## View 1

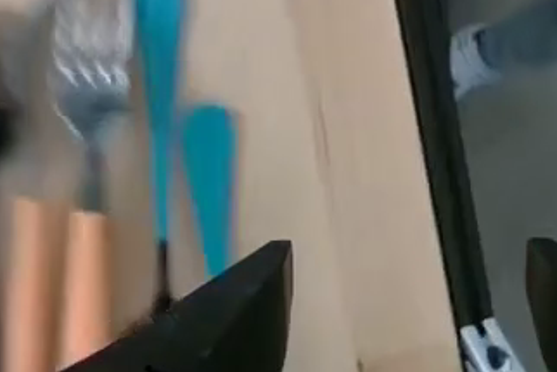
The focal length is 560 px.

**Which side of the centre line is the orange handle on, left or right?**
left

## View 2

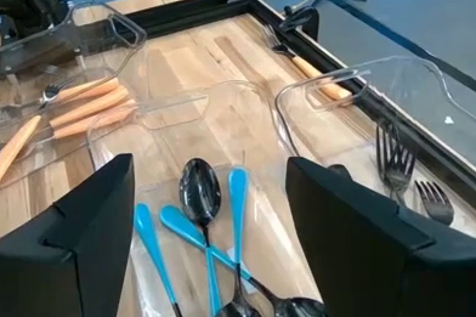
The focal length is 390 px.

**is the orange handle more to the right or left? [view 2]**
left

